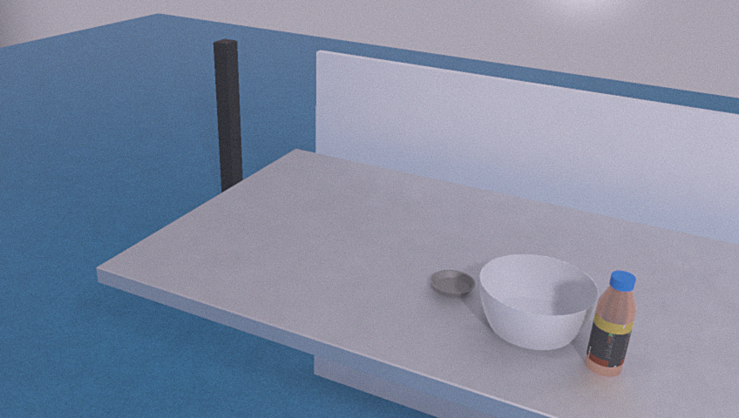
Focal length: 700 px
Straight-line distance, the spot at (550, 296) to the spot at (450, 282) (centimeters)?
15
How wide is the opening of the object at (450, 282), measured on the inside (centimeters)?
6
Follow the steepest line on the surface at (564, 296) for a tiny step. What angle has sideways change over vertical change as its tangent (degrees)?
21
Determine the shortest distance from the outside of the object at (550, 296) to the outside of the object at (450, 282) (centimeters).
4
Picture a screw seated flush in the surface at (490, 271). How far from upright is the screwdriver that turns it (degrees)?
82
